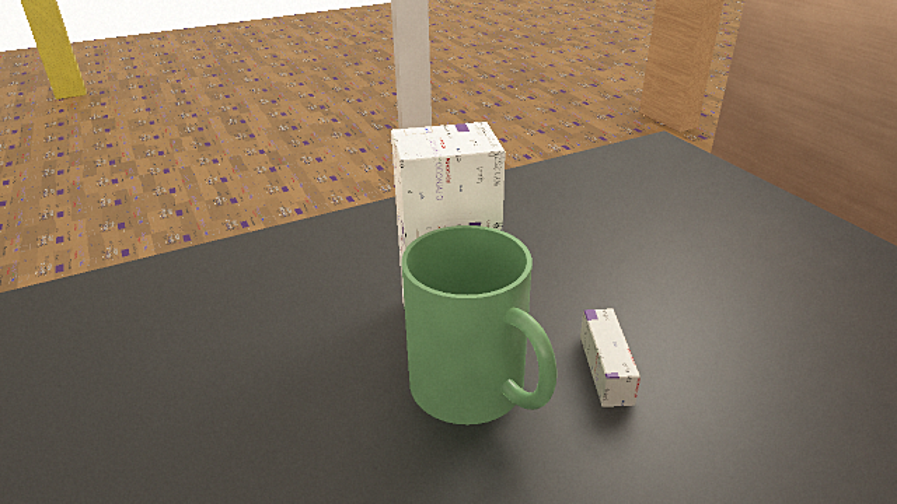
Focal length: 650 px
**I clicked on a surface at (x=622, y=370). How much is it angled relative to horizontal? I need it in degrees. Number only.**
2

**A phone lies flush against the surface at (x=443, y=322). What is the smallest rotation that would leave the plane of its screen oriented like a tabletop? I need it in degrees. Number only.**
90

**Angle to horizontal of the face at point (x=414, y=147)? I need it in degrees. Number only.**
0

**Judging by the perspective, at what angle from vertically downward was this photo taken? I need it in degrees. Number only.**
57

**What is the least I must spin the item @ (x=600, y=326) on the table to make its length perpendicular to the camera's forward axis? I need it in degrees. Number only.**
88

